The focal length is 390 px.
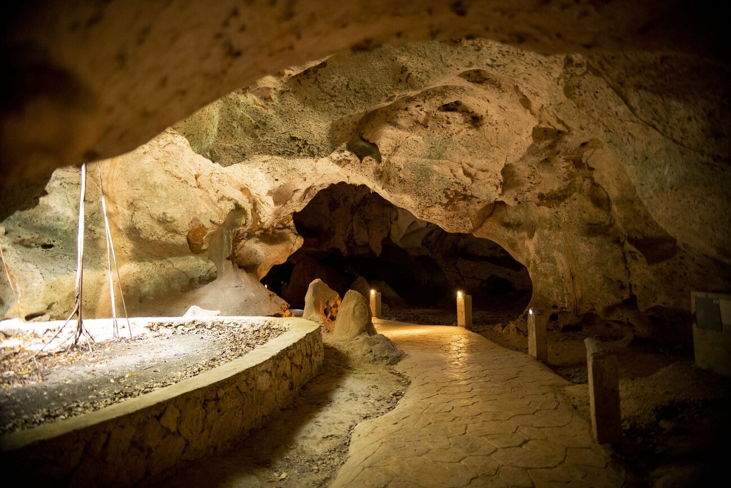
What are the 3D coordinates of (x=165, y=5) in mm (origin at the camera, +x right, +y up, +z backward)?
(-725, 863, -1416)

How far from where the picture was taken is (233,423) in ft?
13.5

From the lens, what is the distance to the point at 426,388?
5805 millimetres

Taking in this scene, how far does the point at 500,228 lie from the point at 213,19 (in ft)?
37.9

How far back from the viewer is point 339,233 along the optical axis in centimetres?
1992

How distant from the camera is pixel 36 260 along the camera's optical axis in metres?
8.47

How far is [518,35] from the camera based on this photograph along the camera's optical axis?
2.23 meters

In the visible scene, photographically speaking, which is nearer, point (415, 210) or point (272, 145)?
point (272, 145)

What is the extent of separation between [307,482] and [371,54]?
5.93 meters

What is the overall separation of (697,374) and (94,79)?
596cm

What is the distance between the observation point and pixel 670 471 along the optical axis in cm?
314

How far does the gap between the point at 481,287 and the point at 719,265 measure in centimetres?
1544

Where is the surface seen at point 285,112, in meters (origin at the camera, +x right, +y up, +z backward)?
(-1.51, 2.47, -7.35)

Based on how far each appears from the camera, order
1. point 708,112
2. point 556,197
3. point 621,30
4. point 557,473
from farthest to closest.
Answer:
point 556,197, point 557,473, point 708,112, point 621,30

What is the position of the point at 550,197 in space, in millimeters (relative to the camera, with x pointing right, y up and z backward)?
(4606, 1160, -9703)

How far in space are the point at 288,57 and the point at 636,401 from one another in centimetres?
506

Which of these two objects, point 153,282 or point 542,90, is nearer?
point 542,90

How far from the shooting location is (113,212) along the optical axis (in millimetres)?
9898

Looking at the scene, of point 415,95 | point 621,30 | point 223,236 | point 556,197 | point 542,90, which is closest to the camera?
point 621,30

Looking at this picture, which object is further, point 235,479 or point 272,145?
point 272,145

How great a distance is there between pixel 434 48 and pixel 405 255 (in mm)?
17937

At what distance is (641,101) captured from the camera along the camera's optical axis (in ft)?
10.4

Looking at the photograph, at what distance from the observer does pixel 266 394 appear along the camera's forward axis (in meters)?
4.73
